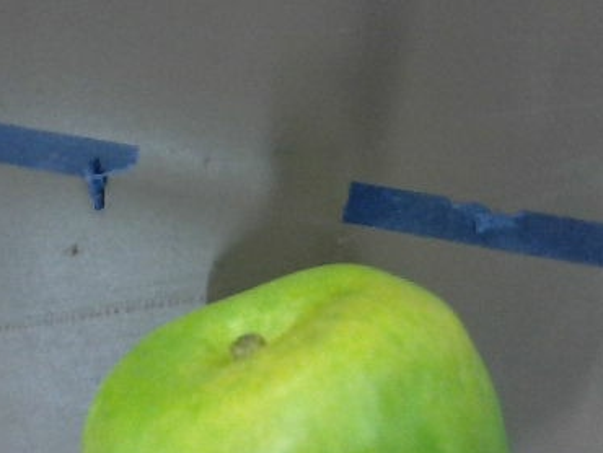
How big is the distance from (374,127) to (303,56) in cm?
2.2

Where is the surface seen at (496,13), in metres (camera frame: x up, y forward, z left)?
(0.045, 0.162, -0.041)

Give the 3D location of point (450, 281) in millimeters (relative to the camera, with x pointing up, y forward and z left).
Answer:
(-13, 178, -34)

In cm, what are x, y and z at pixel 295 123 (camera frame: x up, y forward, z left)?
(2.4, 17.3, 0.1)

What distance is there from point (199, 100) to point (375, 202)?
0.05 metres

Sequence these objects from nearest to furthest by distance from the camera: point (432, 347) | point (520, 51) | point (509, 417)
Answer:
1. point (432, 347)
2. point (520, 51)
3. point (509, 417)

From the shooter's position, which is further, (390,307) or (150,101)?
(150,101)

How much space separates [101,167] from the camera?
0.592 ft

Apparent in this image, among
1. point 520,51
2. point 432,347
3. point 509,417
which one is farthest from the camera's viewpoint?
point 509,417

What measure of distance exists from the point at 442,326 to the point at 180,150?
0.07m

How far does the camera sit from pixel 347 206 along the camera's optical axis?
0.18 metres

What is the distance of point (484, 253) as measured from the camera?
0.18 m

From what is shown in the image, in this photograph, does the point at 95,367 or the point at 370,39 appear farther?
the point at 95,367

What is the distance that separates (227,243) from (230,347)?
46 mm

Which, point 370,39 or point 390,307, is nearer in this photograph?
point 390,307

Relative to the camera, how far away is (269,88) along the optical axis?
0.562 feet

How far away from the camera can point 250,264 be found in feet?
0.60

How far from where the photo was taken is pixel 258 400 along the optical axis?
0.397 ft

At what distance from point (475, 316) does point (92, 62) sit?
107 mm

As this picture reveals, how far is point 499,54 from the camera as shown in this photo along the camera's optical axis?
0.538 feet

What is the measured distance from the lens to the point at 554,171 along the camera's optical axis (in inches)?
6.66

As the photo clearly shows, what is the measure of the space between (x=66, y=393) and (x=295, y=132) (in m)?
0.09

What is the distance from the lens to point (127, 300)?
189 millimetres
